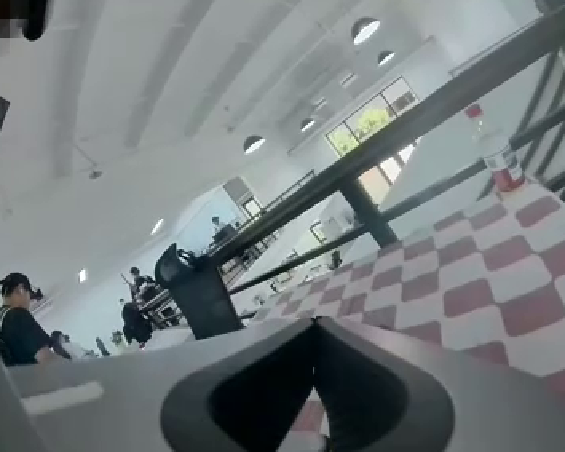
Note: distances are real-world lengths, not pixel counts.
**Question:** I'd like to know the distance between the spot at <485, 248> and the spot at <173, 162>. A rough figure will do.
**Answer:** Close to 19 ft.

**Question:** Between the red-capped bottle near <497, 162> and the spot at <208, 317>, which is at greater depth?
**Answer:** That would be the spot at <208, 317>.

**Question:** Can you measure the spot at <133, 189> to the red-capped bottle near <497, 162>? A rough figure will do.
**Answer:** About 19 ft, straight-line.

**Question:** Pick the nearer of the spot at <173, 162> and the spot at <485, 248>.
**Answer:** The spot at <485, 248> is nearer the lens.

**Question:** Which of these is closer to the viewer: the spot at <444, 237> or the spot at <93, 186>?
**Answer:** The spot at <444, 237>, by the look of it.

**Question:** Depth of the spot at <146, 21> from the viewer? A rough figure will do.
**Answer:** Around 8 ft.

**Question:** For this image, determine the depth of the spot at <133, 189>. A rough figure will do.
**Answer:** The spot at <133, 189> sits about 15 ft away.

